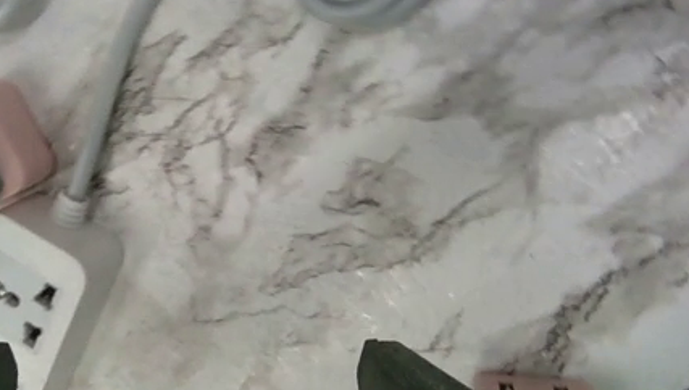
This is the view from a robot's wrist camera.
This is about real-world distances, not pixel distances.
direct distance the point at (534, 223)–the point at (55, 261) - 7 inches
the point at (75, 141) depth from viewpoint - 10 inches
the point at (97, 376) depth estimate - 11 inches
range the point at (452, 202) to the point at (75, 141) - 6 inches
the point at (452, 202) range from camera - 10 inches
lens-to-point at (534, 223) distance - 10 inches
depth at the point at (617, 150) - 10 inches
